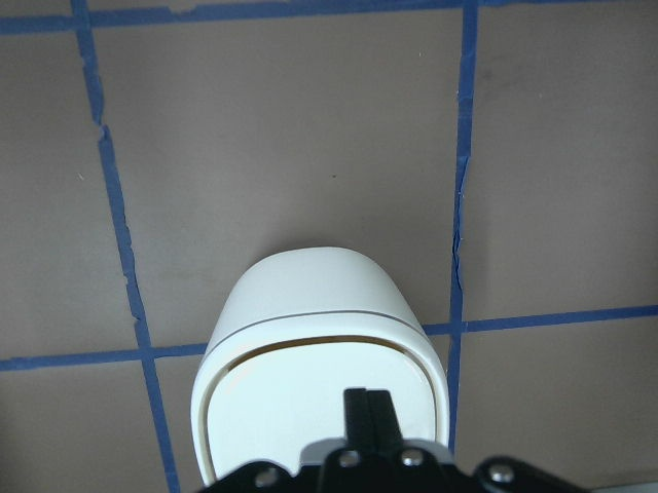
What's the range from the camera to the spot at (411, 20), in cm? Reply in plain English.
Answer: Relative to the camera, the spot at (411, 20) sits at a depth of 30.3 cm.
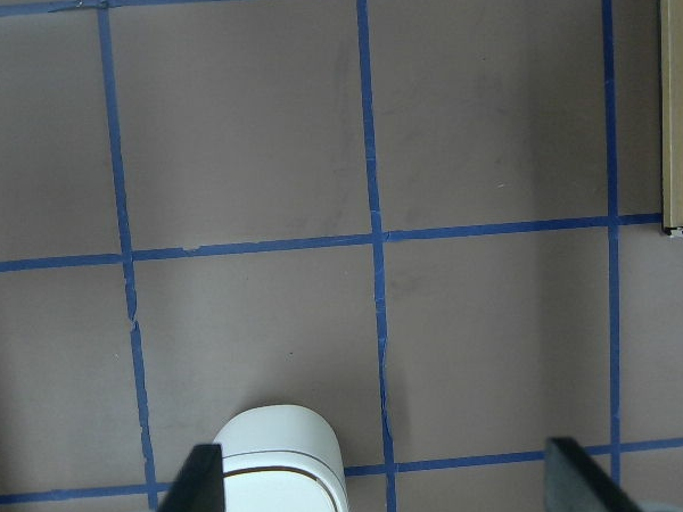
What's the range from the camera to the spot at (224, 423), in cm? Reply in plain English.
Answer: Relative to the camera, the spot at (224, 423) sits at a depth of 53.2 cm.
